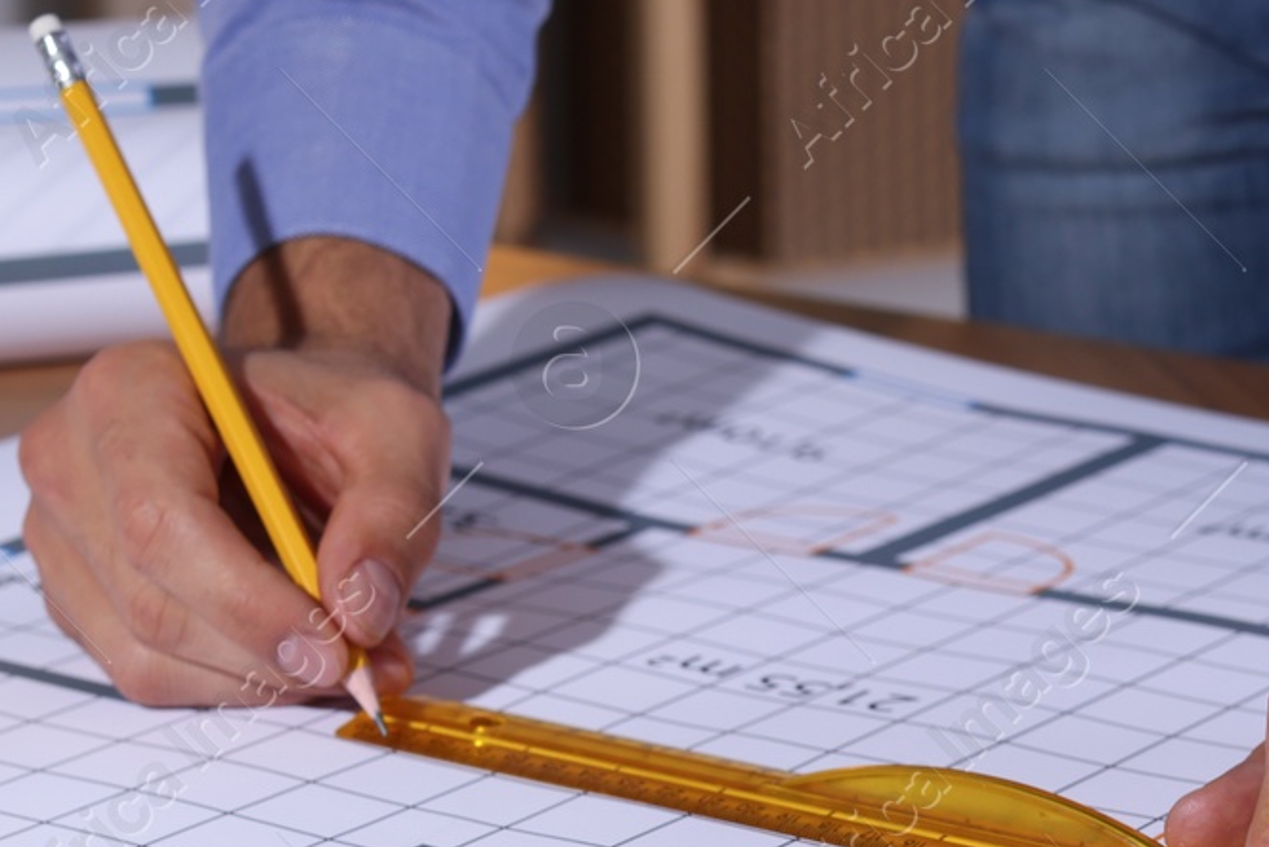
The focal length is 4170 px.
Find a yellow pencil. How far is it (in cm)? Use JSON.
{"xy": [197, 339], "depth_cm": 83.1}
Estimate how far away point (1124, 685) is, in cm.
82.9
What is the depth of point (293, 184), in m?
0.950
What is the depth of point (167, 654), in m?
0.818
